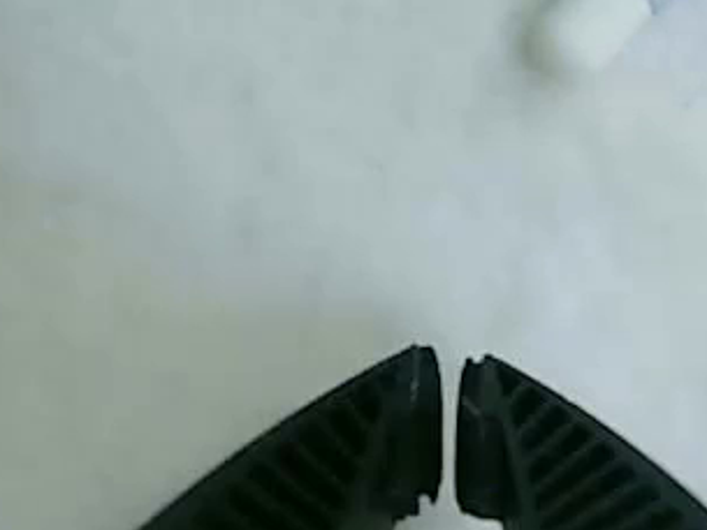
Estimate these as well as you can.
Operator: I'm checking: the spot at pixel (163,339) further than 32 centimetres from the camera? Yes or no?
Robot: no
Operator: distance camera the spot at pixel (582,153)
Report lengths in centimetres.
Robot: 14.6 centimetres
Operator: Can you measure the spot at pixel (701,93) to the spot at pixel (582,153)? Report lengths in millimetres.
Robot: 20 millimetres
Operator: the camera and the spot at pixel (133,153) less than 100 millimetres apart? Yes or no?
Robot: no
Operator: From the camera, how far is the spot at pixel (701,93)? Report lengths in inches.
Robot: 5.8 inches
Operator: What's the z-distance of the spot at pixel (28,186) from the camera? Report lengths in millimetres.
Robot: 152 millimetres
